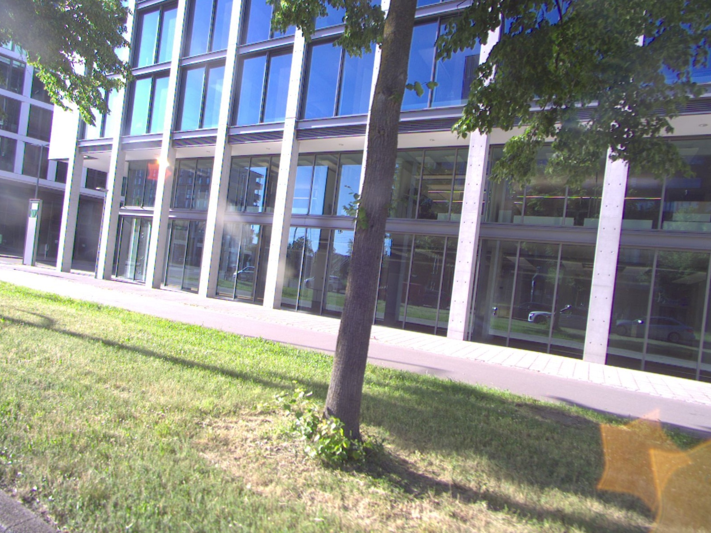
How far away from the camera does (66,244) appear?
2469 centimetres

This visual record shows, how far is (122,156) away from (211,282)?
9712 millimetres

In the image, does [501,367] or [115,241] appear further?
[115,241]

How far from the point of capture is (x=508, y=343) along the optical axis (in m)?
15.0

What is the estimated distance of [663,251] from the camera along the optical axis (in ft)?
43.6

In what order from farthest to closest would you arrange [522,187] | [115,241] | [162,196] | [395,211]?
[115,241]
[162,196]
[522,187]
[395,211]

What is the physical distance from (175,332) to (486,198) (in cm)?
1134

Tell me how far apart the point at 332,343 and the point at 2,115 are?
8604 mm

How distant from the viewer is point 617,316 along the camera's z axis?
13.7 m

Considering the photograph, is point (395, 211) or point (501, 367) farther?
point (501, 367)

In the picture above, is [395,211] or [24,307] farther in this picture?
[24,307]

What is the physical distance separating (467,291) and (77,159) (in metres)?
23.6

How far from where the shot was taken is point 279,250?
56.9 ft

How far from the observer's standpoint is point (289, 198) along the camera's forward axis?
17.5m

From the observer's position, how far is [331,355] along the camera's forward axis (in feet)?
29.9

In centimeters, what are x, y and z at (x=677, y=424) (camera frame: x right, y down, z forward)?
(481, 229, 681)

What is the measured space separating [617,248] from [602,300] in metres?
1.38

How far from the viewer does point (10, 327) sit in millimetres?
6676

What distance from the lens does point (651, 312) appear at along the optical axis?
43.6 ft

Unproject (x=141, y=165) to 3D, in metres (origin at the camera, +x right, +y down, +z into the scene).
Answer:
(-12.87, -5.86, 25.84)

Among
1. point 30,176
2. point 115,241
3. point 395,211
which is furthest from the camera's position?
point 30,176

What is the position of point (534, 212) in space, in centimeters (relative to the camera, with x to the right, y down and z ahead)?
(1024, -298, 2590)

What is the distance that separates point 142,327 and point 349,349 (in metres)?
4.52
